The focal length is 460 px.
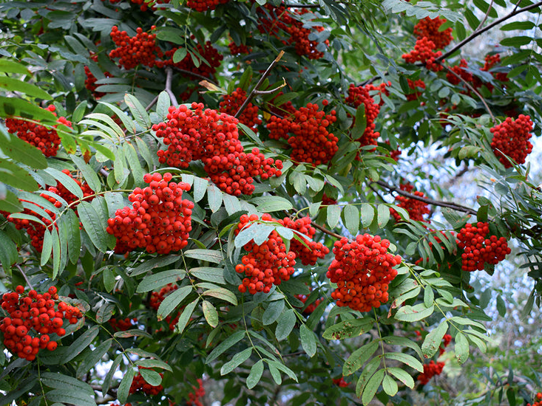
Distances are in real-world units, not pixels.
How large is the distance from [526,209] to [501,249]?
0.29 meters

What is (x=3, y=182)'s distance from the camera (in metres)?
1.51

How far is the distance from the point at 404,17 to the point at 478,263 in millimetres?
3392

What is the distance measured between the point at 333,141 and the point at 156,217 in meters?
1.50

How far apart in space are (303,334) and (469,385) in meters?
7.56

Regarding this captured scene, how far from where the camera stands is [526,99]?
407cm

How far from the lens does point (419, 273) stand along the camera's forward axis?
2.41 m

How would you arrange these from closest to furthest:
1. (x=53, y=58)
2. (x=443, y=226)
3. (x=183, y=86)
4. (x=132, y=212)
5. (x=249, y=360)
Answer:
1. (x=132, y=212)
2. (x=443, y=226)
3. (x=183, y=86)
4. (x=53, y=58)
5. (x=249, y=360)

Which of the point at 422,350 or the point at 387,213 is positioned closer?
the point at 422,350

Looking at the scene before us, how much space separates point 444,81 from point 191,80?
7.25ft

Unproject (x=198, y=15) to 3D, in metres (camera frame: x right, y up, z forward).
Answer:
(-0.54, 1.40, 3.40)

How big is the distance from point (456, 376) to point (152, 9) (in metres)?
8.01

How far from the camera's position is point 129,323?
11.6 ft

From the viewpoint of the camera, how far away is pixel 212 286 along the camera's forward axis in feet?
6.87

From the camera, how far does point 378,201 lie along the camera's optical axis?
473 centimetres

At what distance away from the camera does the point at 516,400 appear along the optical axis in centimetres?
410

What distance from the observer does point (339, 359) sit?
347 cm

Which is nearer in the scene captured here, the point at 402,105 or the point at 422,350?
the point at 422,350

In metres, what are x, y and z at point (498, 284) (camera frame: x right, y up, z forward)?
(4.27, -1.54, 8.56)

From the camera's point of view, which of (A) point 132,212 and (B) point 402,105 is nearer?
(A) point 132,212

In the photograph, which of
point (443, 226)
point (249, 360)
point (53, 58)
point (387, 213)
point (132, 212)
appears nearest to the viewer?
point (132, 212)

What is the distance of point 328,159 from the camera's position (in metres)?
3.13

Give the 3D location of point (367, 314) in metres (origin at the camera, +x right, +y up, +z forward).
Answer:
(0.50, -0.58, 2.37)
